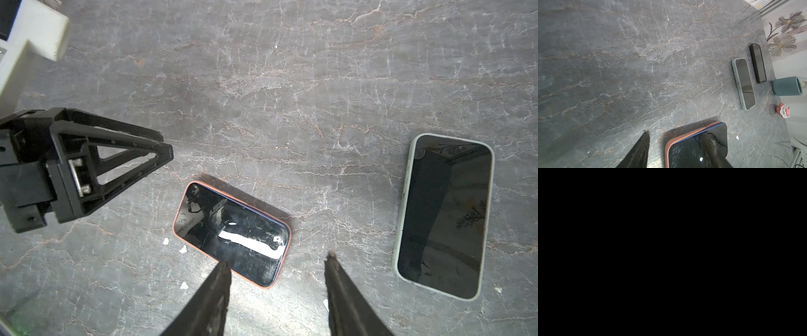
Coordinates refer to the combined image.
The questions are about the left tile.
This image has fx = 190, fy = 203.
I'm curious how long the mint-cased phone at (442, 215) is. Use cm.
My estimate is 15.0 cm.
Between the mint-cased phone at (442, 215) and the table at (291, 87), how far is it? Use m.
0.224 m or so.
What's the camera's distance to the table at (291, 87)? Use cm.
Roughly 26.8 cm.
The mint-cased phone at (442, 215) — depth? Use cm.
The depth is 19.7 cm.
